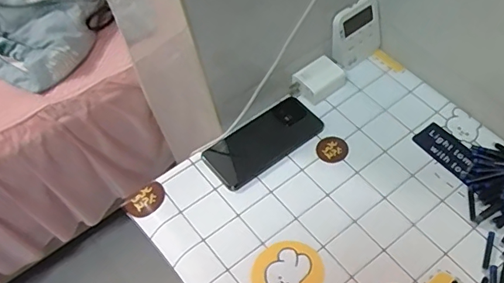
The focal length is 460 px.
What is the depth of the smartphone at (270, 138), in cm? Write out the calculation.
Edges: (215, 174), (310, 110)
True span across the view ≈ 14.6 cm
Span in the image = sqrt((310 - 215)^2 + (174 - 110)^2) = 115 px
Distance = focal length * true span / span in the image = 460 * 14.6 / 115 = 58.4 cm
